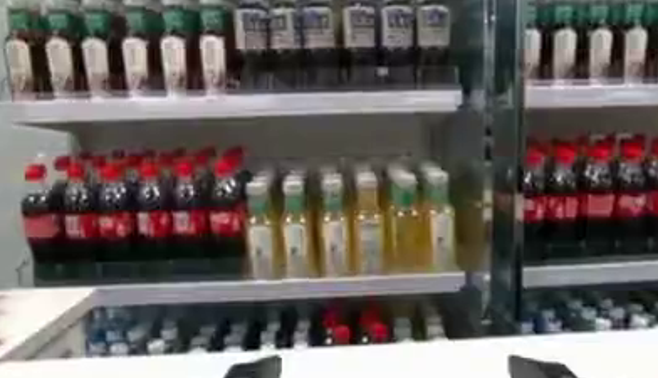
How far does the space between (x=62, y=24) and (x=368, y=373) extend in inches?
36.40

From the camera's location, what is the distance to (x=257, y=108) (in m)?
1.076

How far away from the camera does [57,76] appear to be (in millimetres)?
1100

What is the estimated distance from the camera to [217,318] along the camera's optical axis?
4.278 feet

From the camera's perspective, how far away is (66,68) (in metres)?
1.097

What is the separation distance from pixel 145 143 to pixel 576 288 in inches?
43.95

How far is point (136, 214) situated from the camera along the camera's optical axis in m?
1.100

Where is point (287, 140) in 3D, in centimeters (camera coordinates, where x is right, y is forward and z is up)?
(-10.0, 140.2, 11.9)

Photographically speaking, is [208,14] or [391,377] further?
[208,14]

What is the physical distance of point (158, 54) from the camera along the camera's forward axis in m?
1.113

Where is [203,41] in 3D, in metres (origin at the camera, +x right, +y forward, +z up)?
(-0.235, 1.090, 0.278)

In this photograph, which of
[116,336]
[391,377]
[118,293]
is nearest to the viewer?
[391,377]

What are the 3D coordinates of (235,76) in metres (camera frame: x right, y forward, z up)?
(-0.181, 1.125, 0.219)

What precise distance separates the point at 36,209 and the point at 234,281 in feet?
1.322

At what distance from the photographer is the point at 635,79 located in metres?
1.109

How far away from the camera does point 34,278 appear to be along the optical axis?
1111 millimetres

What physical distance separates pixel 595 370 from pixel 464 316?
621mm

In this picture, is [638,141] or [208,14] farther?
[638,141]

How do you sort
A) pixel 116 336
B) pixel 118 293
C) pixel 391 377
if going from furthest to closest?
pixel 116 336 → pixel 118 293 → pixel 391 377

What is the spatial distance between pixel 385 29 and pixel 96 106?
56.7 cm

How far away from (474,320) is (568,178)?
0.350 meters

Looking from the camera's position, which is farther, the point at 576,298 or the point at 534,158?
the point at 576,298

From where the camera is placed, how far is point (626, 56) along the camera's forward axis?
1104 mm
